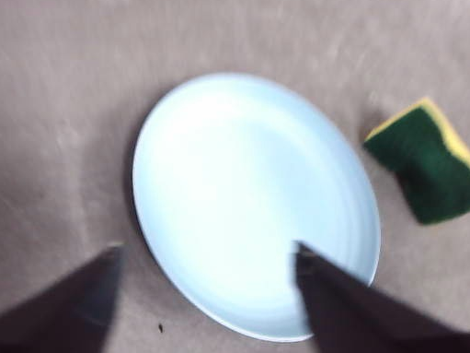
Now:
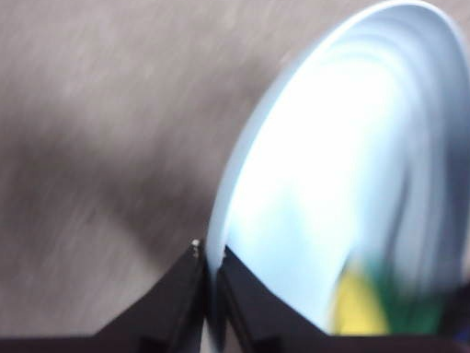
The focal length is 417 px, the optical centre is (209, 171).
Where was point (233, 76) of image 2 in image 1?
[332, 96]
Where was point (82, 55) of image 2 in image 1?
[218, 39]
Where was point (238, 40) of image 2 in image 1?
[339, 70]
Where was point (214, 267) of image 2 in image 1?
on the gripper
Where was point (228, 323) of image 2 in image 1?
on the gripper
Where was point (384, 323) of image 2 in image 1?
out of view
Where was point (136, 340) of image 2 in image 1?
on the gripper
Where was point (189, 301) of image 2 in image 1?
on the gripper
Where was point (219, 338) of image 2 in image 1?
on the gripper
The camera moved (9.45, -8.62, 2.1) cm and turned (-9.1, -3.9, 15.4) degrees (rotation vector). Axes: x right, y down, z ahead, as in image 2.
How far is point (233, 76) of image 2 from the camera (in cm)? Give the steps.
Match in image 1: (332, 96)
Lens distortion: small
Without the rotation = (332, 96) rotated by (9.1, 3.9, -15.4) degrees = (335, -14)
Shift in x = 335 - 233 = 102 px
Pixels from centre = 335 - 209 = 126 px
Depth = (focal length · move right - pixels from centre · move ahead) / shift = (417 · 9.45 - 126 · 2.1) / 102 = (3940.65 - 264.6) / 102 = 3676.05 / 102 = 36.0 cm
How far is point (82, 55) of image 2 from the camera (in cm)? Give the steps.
Match in image 1: (218, 39)
Lens distortion: small
Without the rotation = (218, 39) rotated by (9.1, 3.9, -15.4) degrees = (201, -39)
Shift in x = 201 - 82 = 119 px
Pixels from centre = 201 - 209 = -8 px
Depth = (focal length · move right - pixels from centre · move ahead) / shift = (417 · 9.45 - (-8) · 2.1) / 119 = (3940.65 - (-16.8)) / 119 = 3957.45 / 119 = 33.3 cm
